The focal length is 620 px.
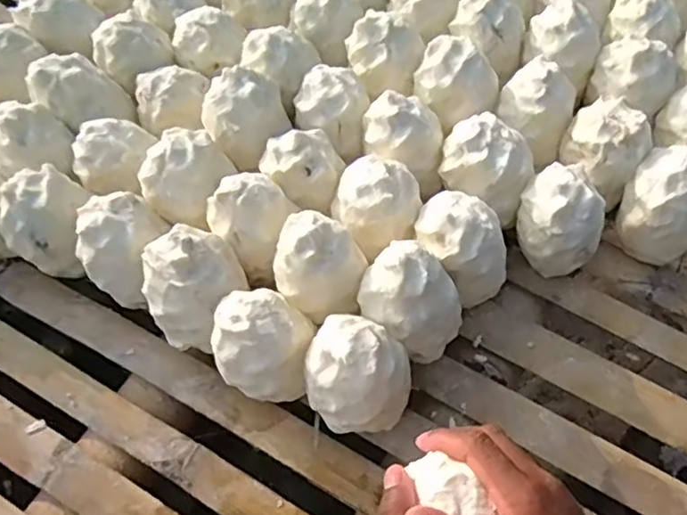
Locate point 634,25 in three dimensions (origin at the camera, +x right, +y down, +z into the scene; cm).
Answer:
(30.9, -24.6, 63.4)

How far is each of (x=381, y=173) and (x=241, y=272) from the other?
0.509 feet

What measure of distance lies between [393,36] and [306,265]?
0.271 metres

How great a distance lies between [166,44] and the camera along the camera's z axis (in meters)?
0.680

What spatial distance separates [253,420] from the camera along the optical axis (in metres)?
0.569

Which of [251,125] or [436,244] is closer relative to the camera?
[436,244]

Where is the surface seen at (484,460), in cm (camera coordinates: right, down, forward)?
(8.5, 12.2, 36.7)

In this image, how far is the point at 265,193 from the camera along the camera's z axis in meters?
0.549

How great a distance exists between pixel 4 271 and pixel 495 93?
0.534m

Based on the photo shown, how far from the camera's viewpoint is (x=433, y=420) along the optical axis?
0.573 meters

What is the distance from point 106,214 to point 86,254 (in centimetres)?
4.2

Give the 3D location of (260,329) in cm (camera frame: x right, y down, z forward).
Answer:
(-6.4, 5.6, 48.8)

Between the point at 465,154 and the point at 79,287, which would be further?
the point at 79,287

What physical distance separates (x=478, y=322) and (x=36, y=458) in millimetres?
420

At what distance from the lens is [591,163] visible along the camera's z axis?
57.5 centimetres

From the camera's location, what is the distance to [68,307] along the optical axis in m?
0.629

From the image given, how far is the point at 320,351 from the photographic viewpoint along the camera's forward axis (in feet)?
1.592

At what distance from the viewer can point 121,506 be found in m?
0.546

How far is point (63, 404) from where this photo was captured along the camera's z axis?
1.937 ft

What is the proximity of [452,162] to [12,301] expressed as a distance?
0.455m

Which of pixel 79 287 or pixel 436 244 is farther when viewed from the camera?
pixel 79 287
